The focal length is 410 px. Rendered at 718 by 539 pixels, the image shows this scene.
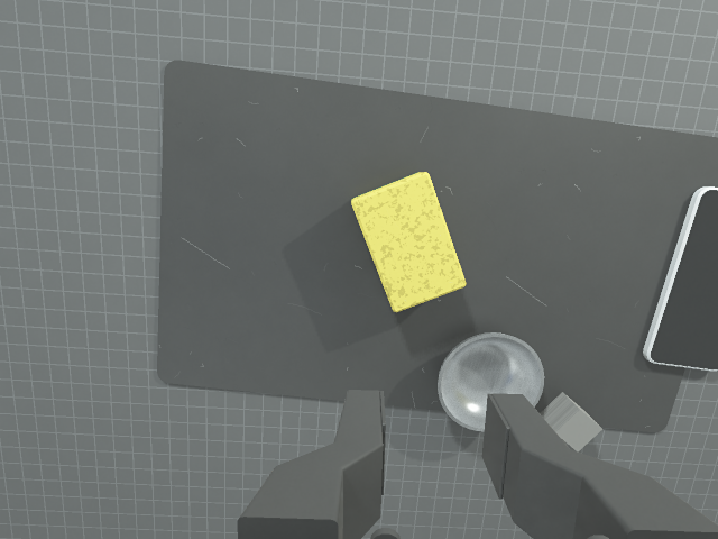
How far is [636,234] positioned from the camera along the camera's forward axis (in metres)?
0.353

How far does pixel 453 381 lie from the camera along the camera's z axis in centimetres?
37.2

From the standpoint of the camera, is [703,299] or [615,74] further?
[703,299]

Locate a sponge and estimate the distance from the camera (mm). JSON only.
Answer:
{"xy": [408, 240], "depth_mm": 313}

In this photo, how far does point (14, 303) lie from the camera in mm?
354

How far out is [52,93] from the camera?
1.044ft

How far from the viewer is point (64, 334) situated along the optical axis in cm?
36.1

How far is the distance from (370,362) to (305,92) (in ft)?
0.762

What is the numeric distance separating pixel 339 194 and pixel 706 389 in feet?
1.276

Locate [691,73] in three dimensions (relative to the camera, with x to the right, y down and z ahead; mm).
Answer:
(264, -155, 328)

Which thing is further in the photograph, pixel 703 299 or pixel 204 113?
pixel 703 299

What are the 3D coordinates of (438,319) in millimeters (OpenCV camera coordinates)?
(70, 44, 365)

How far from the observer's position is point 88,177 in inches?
13.10

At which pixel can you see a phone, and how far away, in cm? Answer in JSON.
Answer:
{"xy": [690, 293], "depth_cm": 35.7}

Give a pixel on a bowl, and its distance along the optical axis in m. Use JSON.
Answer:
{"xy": [487, 375], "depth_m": 0.374}

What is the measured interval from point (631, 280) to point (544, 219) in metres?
0.098

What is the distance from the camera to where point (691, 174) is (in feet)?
1.125

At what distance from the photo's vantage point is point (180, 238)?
1.125 feet

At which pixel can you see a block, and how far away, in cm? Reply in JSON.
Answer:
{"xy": [570, 421], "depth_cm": 35.7}

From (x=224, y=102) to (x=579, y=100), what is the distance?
11.03 inches
